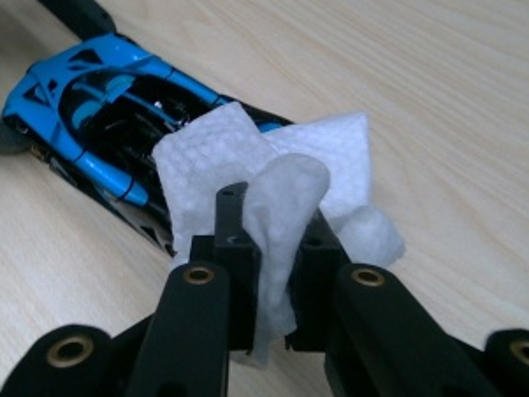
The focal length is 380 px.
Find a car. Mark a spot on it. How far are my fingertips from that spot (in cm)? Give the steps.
Where the fingertips would meet: at (252, 208), depth ≈ 11.2 cm
Car: at (101, 99), depth ≈ 15.6 cm
Forward = object depth − fingertip depth = 15.6 − 11.2 = 4.4 cm
Right of the fingertips ≈ -5.8 cm
Down from the fingertips ≈ -4.2 cm
Straight-line distance = √(forward² + right² + down²) = √(4.4² + (-5.8)² + (-4.2)²) = 8.4 cm
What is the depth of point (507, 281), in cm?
14.3
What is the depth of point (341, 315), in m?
0.07
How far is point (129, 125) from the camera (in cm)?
14.4
